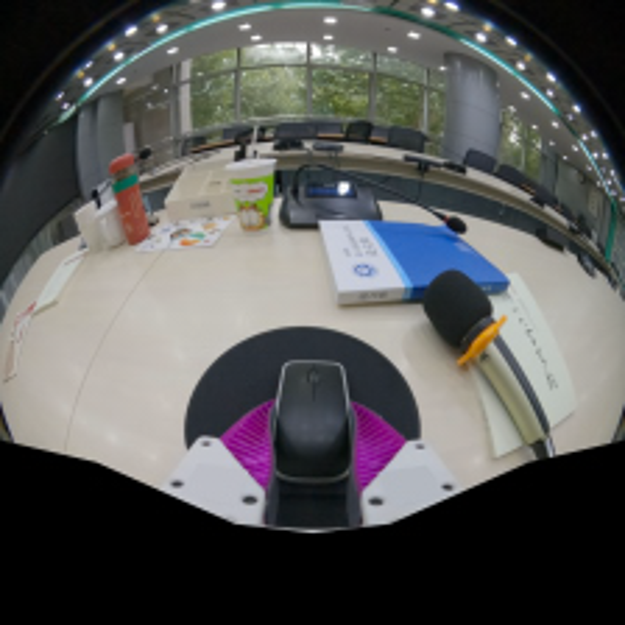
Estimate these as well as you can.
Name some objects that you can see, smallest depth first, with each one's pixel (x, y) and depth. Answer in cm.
- black conference microphone: [458, 311]; 21.4 cm
- black round mouse pad: [246, 378]; 22.2 cm
- blue and white book: [372, 260]; 32.7 cm
- green and white cup: [252, 182]; 35.9 cm
- black conference microphone: [456, 224]; 38.8 cm
- red bottle: [138, 207]; 40.7 cm
- colorful sticker sheet: [199, 232]; 45.4 cm
- beige box: [202, 191]; 50.2 cm
- black office chair: [478, 160]; 218.7 cm
- black office chair: [285, 129]; 222.5 cm
- black office chair: [355, 132]; 226.8 cm
- black office chair: [400, 138]; 229.1 cm

